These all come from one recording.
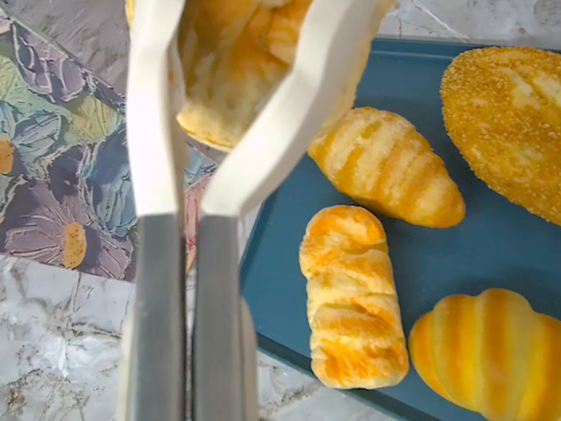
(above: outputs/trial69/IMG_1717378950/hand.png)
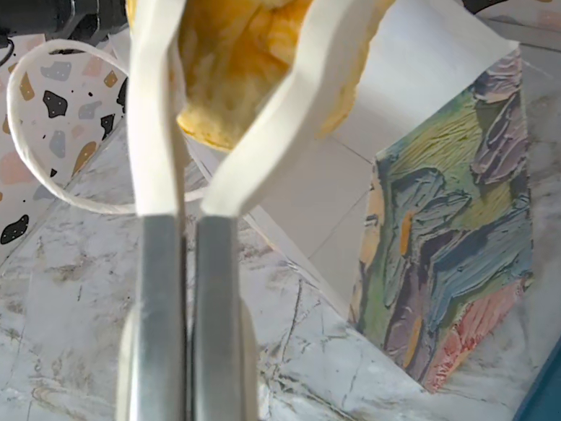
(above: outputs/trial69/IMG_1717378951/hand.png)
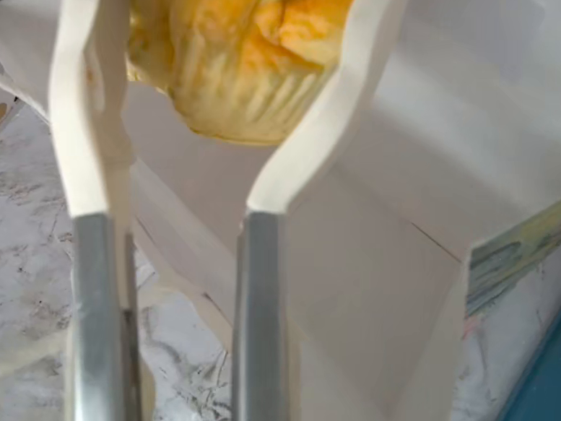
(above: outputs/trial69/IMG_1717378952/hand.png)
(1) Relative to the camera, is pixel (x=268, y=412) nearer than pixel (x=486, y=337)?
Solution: yes
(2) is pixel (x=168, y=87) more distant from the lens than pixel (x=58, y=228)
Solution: no
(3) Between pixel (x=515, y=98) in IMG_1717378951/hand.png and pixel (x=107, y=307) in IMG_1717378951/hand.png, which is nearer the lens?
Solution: pixel (x=515, y=98) in IMG_1717378951/hand.png
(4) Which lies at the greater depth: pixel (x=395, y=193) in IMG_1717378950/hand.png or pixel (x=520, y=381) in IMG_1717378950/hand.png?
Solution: pixel (x=395, y=193) in IMG_1717378950/hand.png
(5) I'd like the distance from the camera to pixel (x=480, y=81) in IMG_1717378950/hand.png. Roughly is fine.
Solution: 0.36 m
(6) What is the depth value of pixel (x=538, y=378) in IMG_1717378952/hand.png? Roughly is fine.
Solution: 0.35 m
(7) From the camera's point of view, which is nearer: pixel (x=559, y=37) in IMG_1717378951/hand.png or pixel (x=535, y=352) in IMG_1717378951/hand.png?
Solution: pixel (x=535, y=352) in IMG_1717378951/hand.png
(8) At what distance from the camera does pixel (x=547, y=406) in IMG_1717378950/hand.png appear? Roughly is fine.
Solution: 0.30 m
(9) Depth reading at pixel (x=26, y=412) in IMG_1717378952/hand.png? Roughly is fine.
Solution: 0.38 m
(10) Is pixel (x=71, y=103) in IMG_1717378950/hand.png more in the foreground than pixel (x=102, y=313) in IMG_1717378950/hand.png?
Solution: yes
